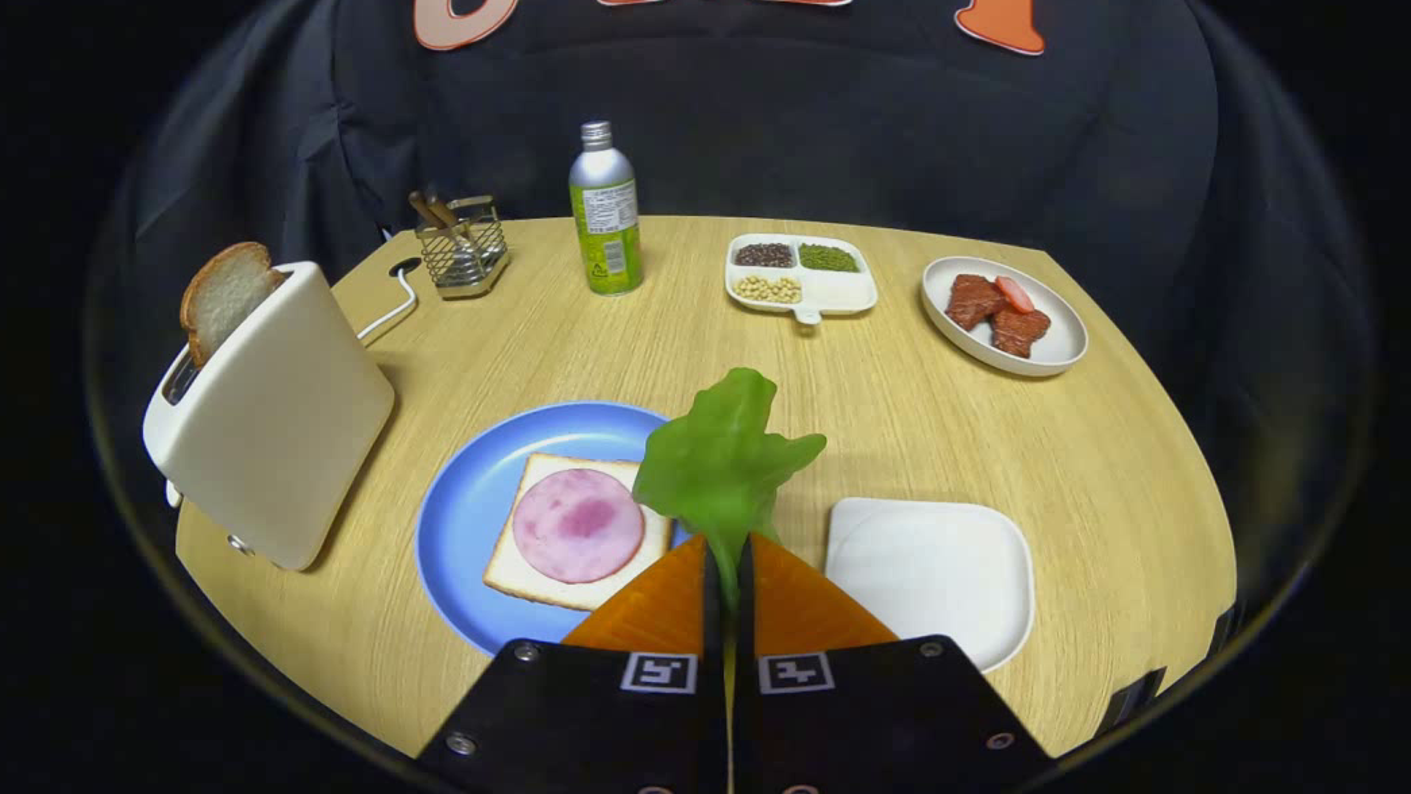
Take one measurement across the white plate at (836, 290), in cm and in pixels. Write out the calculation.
True size ≈ 16.4 cm
Edge pixels: (725, 271), (875, 287)
Size in the image = √((875 - 725)² + (287 - 271)²) = 151 px
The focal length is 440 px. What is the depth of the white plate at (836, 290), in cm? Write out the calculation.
Distance = focal length × true size / size in the image = 440 × 16.4 / 151 = 47.8 cm
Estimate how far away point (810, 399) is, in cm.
34.2
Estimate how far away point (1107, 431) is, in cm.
30.1
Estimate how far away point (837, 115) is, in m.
0.55
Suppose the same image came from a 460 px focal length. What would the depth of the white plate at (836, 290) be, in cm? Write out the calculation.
Distance = focal length × true size / size in the image = 460 × 16.4 / 151 = 50.0 cm
